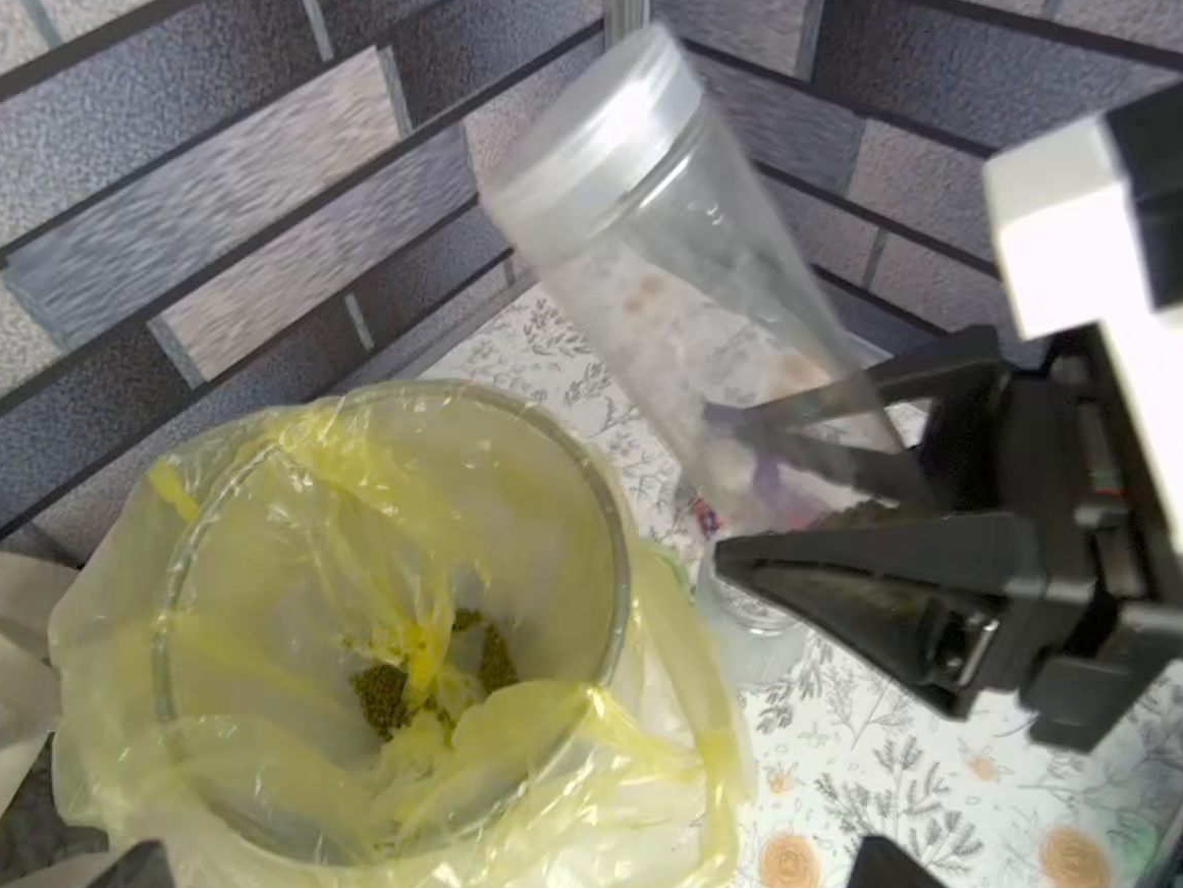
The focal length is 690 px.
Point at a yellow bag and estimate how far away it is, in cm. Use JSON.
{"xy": [299, 551], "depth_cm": 40.8}
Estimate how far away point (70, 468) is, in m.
0.61
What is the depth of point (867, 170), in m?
0.66
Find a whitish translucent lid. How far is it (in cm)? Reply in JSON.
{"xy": [604, 135], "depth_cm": 14.4}
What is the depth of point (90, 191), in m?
0.51
